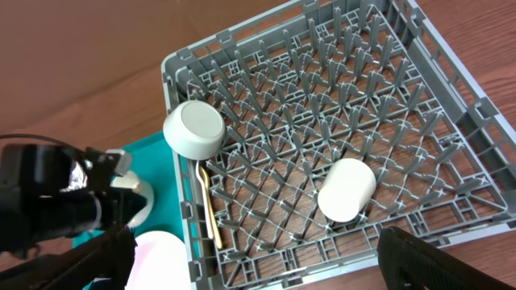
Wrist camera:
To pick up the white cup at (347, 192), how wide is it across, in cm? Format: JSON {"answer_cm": 6.3}
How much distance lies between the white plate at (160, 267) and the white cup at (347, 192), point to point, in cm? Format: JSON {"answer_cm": 38.8}
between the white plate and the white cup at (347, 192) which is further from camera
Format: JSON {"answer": "white plate"}
